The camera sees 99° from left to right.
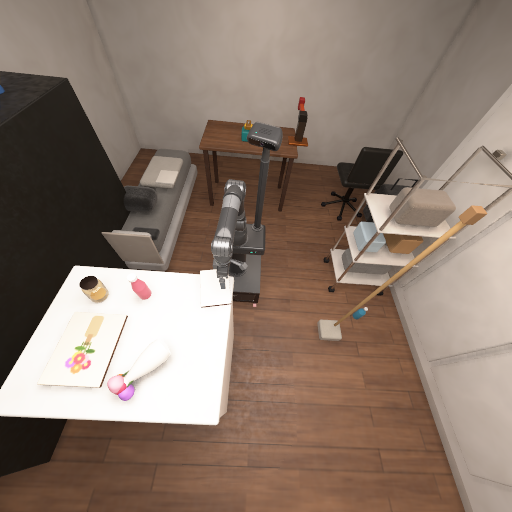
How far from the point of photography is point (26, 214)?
3.976ft

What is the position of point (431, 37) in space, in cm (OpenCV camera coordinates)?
(195.0, -242.8, 242.6)

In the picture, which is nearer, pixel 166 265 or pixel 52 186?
pixel 52 186

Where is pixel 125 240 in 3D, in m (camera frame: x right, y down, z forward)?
(-1.142, -0.136, 1.910)

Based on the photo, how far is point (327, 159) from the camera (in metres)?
3.660

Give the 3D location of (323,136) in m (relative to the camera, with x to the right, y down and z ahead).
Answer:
(1.037, -1.835, 3.354)

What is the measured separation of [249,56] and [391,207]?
2503 mm

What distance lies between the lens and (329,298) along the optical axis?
7.685 ft

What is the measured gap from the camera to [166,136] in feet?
11.307

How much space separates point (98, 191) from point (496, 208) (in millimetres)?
2886

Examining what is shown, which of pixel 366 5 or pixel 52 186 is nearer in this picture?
pixel 52 186

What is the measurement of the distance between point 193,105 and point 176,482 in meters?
4.001

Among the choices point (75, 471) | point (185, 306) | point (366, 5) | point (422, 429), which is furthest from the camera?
point (366, 5)

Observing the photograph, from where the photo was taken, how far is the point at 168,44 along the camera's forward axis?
2557 mm

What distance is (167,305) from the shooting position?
39.16 inches

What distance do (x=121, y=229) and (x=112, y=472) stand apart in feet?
6.154

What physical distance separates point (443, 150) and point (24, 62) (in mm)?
4038

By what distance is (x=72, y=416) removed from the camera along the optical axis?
752 mm

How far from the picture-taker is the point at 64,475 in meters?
1.462

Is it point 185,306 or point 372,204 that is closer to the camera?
point 185,306

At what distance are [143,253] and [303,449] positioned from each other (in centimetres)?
208.9

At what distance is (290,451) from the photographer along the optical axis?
5.309 feet

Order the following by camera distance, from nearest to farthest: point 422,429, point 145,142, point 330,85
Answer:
1. point 422,429
2. point 330,85
3. point 145,142
